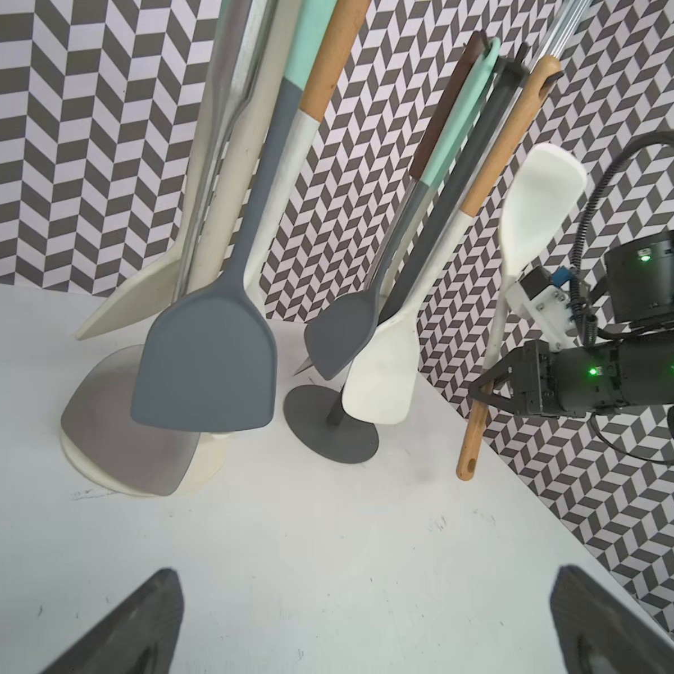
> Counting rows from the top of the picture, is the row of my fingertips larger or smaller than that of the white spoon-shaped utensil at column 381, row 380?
The row number is larger for the fingertips.
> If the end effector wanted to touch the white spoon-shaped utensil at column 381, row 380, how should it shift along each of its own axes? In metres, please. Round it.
The hand-frame displacement from the fingertips to the white spoon-shaped utensil at column 381, row 380 is 0.04m to the right, 0.13m down and 0.32m forward.
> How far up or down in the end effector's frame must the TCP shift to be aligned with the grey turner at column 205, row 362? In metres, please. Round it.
In gripper coordinates, the vertical correction needed to align with the grey turner at column 205, row 362 is 0.03m down.
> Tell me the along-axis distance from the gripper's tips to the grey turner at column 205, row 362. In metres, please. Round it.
Along the gripper's pointing direction, the grey turner at column 205, row 362 lies ahead of the fingertips by 0.17m.
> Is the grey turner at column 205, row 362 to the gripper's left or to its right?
The lateral correction needed for the grey turner at column 205, row 362 is to the left.
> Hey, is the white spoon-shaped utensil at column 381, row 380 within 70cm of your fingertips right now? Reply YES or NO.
YES
